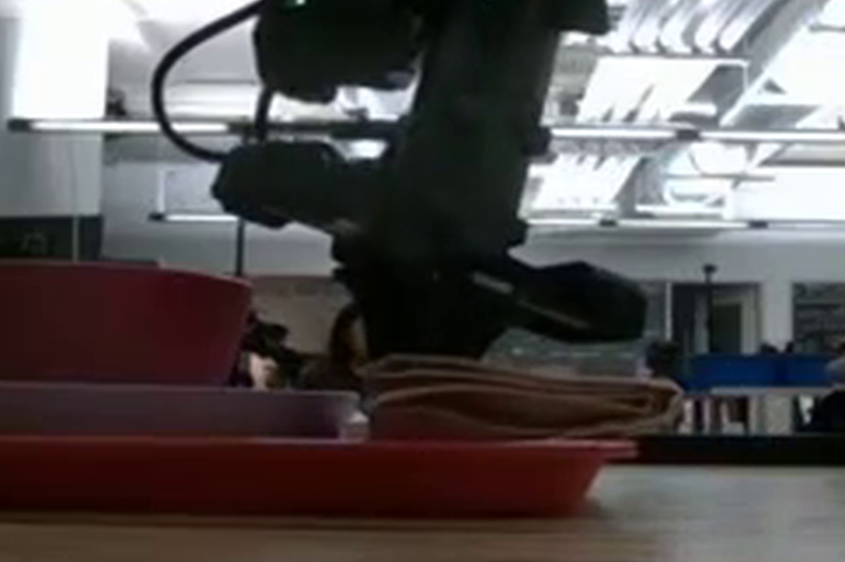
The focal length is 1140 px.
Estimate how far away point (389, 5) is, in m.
0.493
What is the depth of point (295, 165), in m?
0.426
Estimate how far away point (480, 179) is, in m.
0.465
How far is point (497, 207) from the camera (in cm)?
46.9
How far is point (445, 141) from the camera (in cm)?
46.6
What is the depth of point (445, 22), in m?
0.485
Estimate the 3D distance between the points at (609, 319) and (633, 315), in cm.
1.3
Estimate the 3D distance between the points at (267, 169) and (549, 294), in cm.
14.8
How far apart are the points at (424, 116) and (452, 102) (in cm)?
1.8
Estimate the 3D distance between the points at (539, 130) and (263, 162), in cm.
12.3
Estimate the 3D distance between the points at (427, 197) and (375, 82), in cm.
8.5
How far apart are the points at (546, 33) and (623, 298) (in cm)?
11.8
